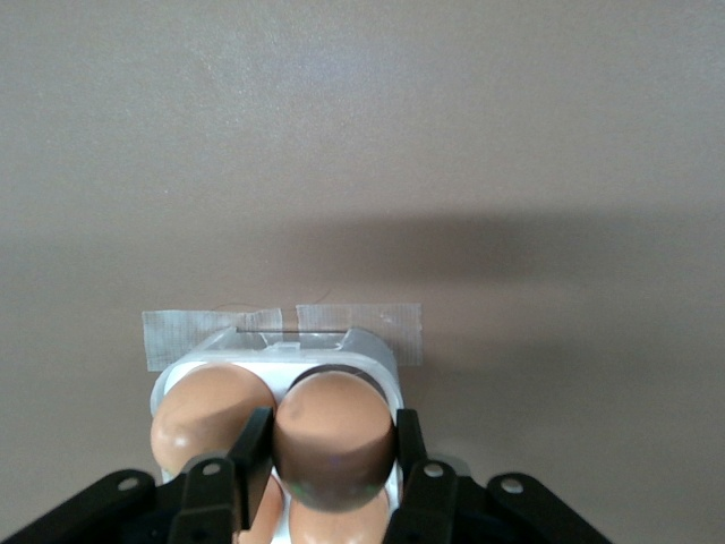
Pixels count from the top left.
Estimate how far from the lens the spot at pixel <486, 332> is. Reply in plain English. Measured from the camera, the spot at pixel <486, 332> is 7.9in away.
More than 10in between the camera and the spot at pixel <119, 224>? No.
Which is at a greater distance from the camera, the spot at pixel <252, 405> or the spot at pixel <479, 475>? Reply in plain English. Of the two, the spot at pixel <252, 405> and the spot at pixel <479, 475>, the farther is the spot at pixel <479, 475>.
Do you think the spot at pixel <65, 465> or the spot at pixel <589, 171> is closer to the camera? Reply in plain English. When the spot at pixel <65, 465> and the spot at pixel <589, 171> are compared by distance to the camera, the closer is the spot at pixel <589, 171>.
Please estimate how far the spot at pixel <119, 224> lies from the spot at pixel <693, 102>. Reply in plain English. Going straight from the spot at pixel <119, 224> to the spot at pixel <693, 102> covers 9.7in.
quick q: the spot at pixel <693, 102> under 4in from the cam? No.
